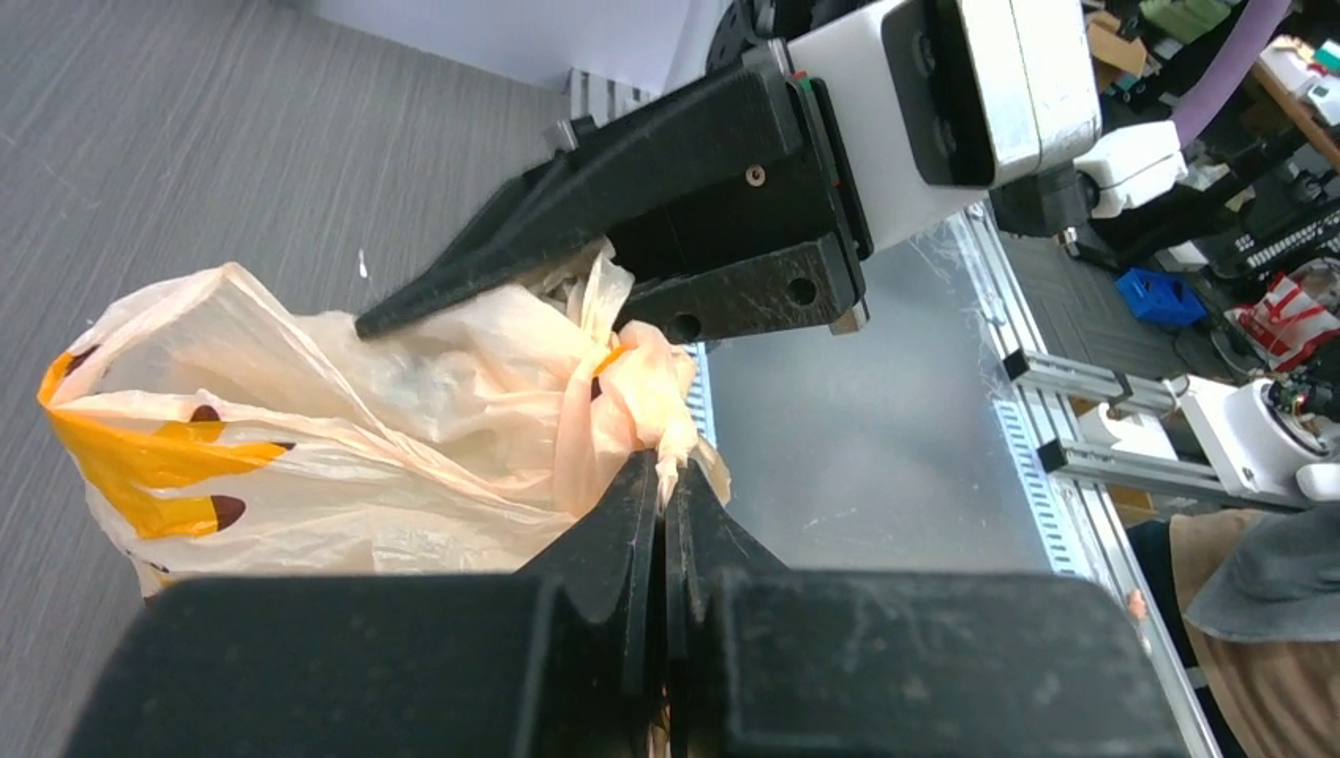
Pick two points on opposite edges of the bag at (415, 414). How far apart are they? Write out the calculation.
Actual span ~ 13.7 cm
Edges: (60, 438), (684, 396)
Span in pixels = sqrt((684 - 60)**2 + (438 - 396)**2) = 625 px
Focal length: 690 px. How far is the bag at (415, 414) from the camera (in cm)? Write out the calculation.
Distance from the camera = focal length * actual span / span in pixels = 690 * 13.7 / 625 = 15.1 cm
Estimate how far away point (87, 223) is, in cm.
44.3
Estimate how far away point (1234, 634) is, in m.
0.785
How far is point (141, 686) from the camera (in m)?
0.031
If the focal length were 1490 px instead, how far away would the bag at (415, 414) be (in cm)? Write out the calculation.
Distance from the camera = focal length * actual span / span in pixels = 1490 * 13.7 / 625 = 32.7 cm
